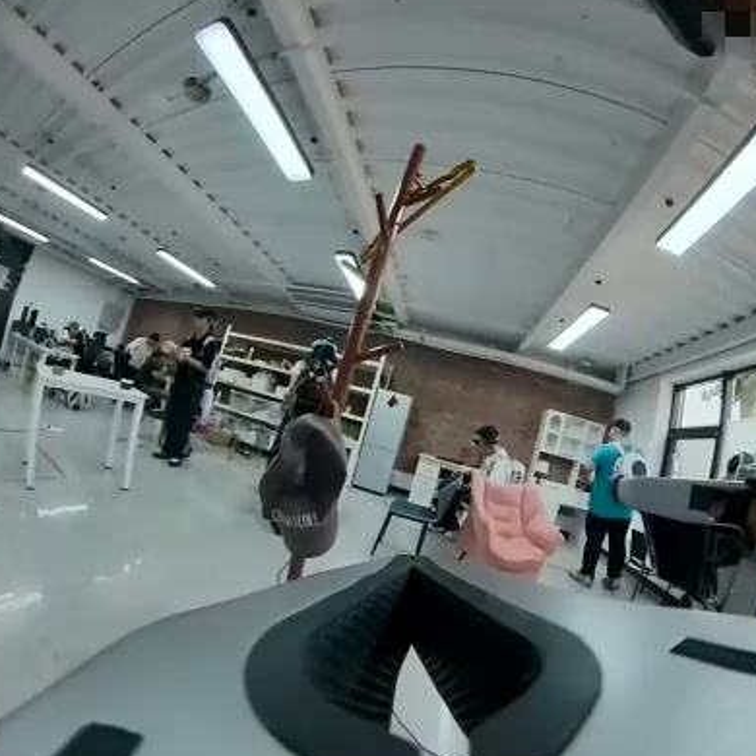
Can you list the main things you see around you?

I see a coat stand with a cap on it, a pink armchair, a white table, shelves, a refrigerator, ceiling lights and several people.

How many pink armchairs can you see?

Just one.

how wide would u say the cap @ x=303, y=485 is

12.9 centimetres

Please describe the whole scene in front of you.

I'm in a large, bright indoor workspace with a white ceiling, long strip lights and a brick wall at the back. Several people are standing or sitting around the room among tables, chairs and shelving. A reddish branching stand rises in the middle of my view, and a grey and black surface is close to me at the bottom.

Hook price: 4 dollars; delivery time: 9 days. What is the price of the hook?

4 dollars.

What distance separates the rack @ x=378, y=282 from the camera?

56.8 centimetres

